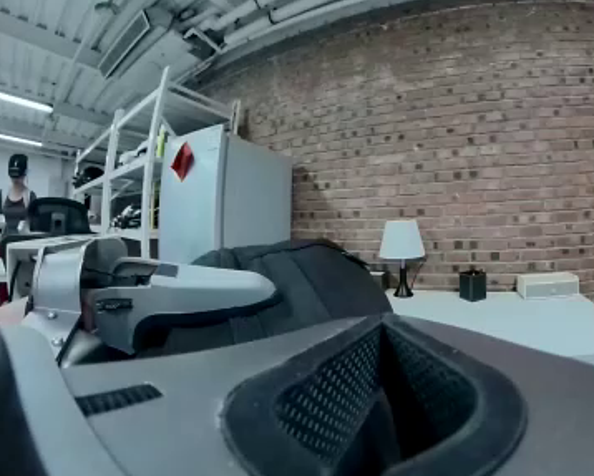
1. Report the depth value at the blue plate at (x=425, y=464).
Not in frame
2. Find the distance between pixel (x=312, y=9) and the camera.
129.8 cm
3. Quick sanity check: the backpack at (x=299, y=277) more than 10 cm out from the camera? Reply YES or NO.
YES
4. please estimate depth for pixel (x=420, y=244)
105.2 cm
